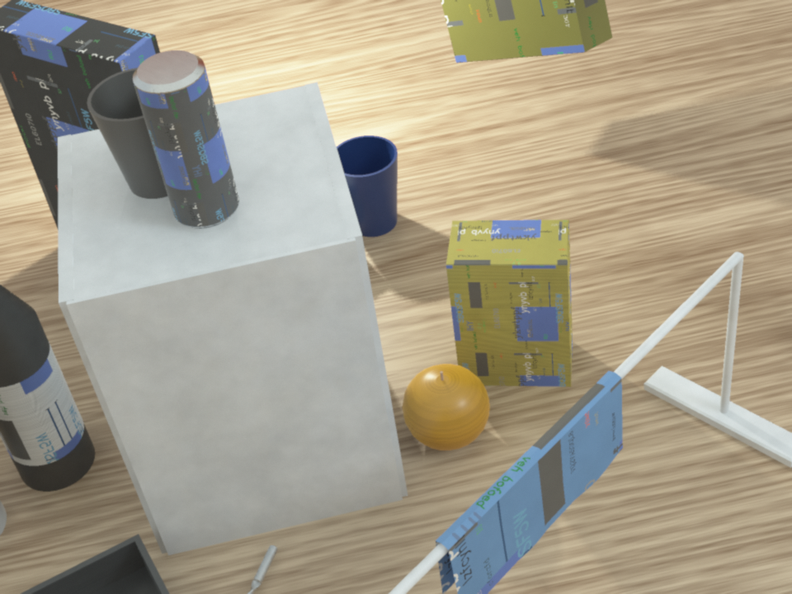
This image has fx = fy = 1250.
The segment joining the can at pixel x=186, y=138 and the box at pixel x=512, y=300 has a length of 38.4cm.
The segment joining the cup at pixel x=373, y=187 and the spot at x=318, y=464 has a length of 39.0cm.
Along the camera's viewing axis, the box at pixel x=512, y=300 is 117.2cm out.
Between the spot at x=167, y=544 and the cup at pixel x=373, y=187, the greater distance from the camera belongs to the cup at pixel x=373, y=187.
